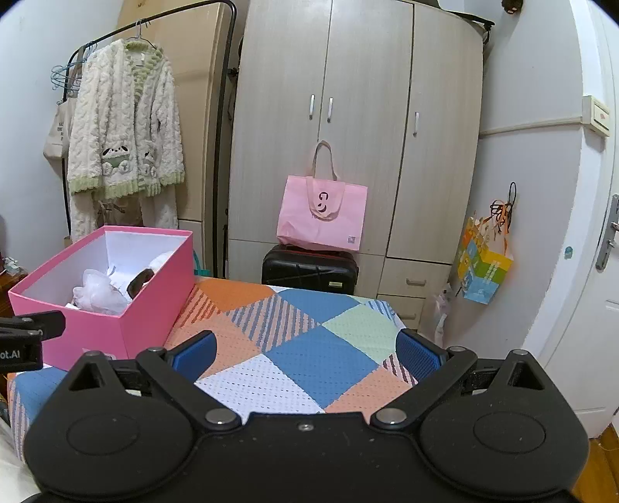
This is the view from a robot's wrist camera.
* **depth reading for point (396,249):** 1220 millimetres
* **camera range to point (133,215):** 1304 millimetres
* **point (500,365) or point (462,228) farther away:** point (462,228)
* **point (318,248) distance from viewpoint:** 1087 millimetres
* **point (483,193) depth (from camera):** 1013 millimetres
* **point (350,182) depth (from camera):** 1118 millimetres
